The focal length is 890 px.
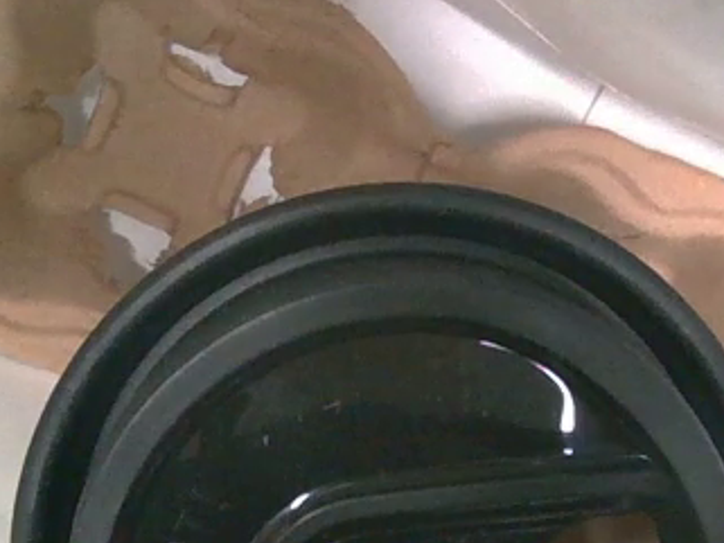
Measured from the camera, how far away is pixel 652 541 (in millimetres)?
91

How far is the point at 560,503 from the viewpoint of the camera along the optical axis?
89mm

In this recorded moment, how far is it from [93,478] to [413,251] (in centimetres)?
4.0

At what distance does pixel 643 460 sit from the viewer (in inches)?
3.48

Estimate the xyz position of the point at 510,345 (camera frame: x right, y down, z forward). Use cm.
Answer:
(1.5, 0.7, 8.8)

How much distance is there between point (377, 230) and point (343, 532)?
32 mm

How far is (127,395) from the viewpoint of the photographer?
9.6 cm

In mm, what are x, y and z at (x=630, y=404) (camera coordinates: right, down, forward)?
(27, 13, 87)

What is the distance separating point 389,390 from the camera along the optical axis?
90mm

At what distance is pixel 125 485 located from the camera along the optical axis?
0.286 feet

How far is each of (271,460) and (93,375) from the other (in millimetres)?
23

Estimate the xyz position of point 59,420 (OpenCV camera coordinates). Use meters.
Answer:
(-0.034, 0.017, 0.098)

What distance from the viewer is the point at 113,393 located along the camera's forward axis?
3.87 inches

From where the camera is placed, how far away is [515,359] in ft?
0.292

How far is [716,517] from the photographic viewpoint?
87mm

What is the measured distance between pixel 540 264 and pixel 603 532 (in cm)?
2.9

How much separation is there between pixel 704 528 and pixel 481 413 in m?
0.025
